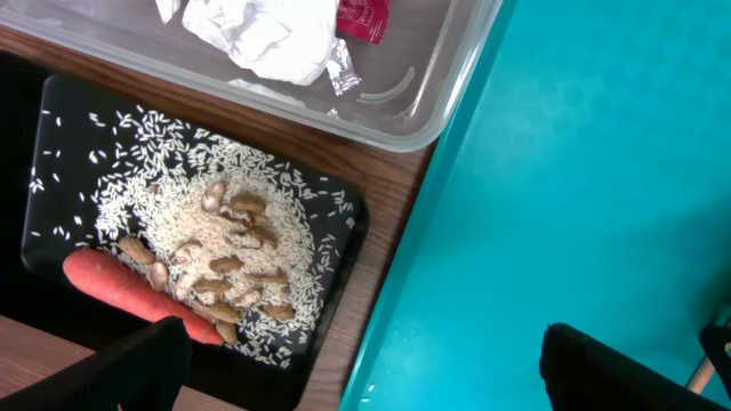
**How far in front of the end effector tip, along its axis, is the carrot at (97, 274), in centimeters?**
15.6 centimeters

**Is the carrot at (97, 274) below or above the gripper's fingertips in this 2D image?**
Above

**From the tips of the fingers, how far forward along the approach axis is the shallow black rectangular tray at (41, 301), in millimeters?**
163 millimeters

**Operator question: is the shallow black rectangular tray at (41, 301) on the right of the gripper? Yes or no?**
No

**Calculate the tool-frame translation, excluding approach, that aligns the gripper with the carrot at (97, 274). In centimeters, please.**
Left by 20.4 centimeters and down by 9.6 centimeters

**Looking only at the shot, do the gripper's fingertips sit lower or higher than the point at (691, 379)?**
Higher

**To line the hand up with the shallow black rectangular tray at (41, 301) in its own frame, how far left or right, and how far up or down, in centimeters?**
Left by 26.5 centimeters and down by 12.9 centimeters

